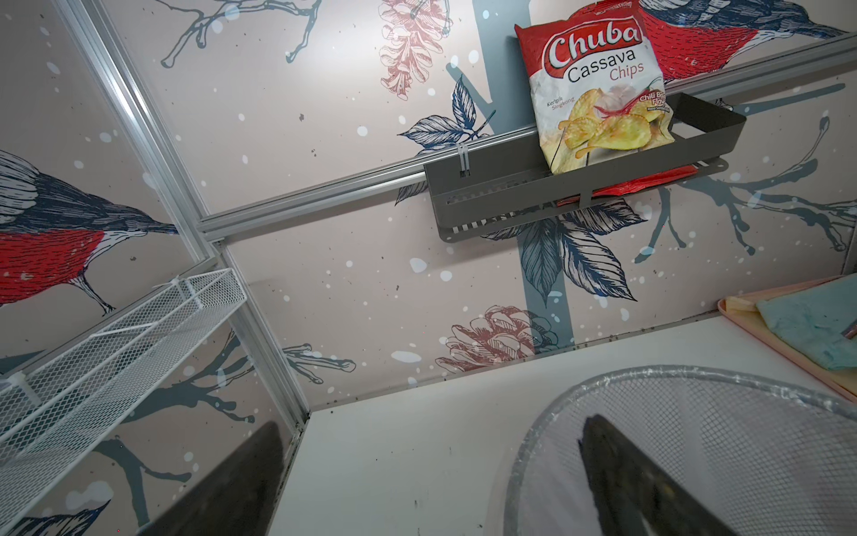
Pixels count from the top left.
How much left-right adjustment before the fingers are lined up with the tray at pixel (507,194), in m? That's 0.103m right.
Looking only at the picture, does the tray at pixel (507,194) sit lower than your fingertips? No.
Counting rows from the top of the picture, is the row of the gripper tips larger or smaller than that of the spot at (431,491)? The row number is smaller for the gripper tips.
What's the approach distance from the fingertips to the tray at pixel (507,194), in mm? 315mm forward.
